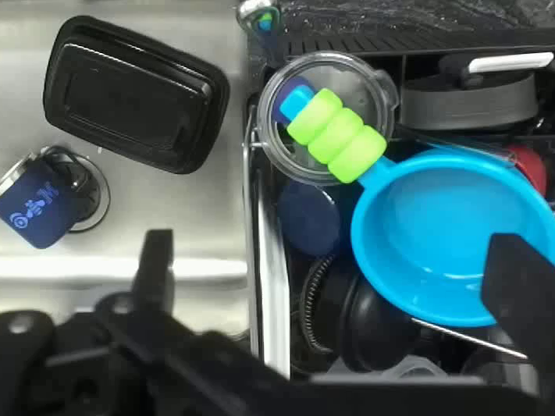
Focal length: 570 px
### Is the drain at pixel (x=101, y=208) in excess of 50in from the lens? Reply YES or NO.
NO

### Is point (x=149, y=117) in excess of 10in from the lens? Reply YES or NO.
YES

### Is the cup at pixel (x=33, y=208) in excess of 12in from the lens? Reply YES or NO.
YES

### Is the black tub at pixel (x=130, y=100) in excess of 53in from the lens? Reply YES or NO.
NO

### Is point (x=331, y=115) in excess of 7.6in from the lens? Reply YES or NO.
YES

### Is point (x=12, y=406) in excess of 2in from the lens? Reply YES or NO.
YES

